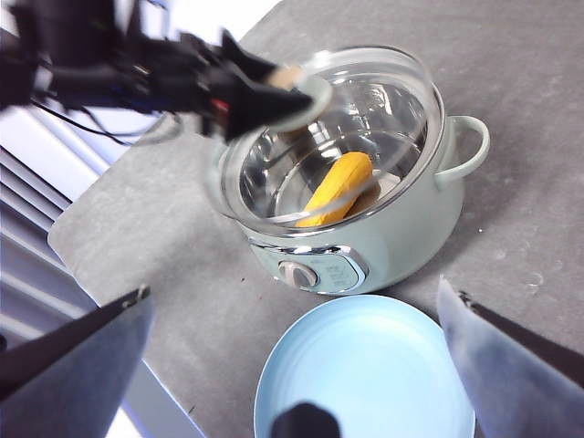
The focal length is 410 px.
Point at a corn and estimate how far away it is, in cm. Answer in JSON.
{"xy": [351, 169], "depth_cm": 44.3}
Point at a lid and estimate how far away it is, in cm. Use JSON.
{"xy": [381, 114], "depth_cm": 47.9}
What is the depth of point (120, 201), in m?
0.754
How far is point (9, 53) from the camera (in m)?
0.289
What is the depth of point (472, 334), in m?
0.108
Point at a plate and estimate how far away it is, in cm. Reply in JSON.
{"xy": [366, 358], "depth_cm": 40.6}
